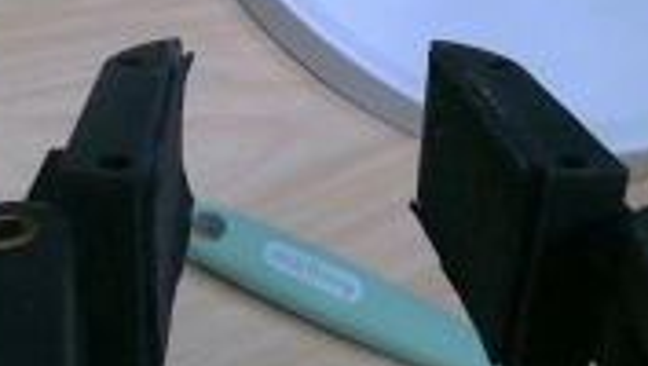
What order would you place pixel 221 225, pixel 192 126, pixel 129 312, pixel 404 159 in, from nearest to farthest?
pixel 129 312 → pixel 221 225 → pixel 192 126 → pixel 404 159

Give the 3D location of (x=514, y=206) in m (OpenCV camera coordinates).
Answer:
(0.019, 0.002, 0.084)

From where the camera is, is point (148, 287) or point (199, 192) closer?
point (148, 287)

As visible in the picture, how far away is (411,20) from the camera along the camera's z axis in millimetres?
246

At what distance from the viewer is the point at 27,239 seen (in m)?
0.071

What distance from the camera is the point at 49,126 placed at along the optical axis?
187 millimetres

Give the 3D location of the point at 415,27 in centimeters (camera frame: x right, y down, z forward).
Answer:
(2.8, -4.8, 24.4)

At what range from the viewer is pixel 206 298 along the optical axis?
17.9 cm

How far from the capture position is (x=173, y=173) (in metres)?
0.092

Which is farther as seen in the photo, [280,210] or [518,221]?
[280,210]

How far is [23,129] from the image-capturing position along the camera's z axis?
18.4 cm

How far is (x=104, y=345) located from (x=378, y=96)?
15.4 cm

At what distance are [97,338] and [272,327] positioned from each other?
0.101m

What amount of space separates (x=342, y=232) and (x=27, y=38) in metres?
0.095

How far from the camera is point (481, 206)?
0.093 meters

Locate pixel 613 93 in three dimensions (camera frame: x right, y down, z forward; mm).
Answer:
(93, -30, 265)

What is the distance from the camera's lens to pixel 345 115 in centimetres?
22.7

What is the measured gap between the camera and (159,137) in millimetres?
85

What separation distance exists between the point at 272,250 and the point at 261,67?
6.5 cm

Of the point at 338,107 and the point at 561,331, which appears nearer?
the point at 561,331

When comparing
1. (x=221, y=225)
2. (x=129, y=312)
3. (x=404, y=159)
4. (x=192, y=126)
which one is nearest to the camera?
(x=129, y=312)

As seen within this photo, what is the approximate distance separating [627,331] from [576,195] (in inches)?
0.52
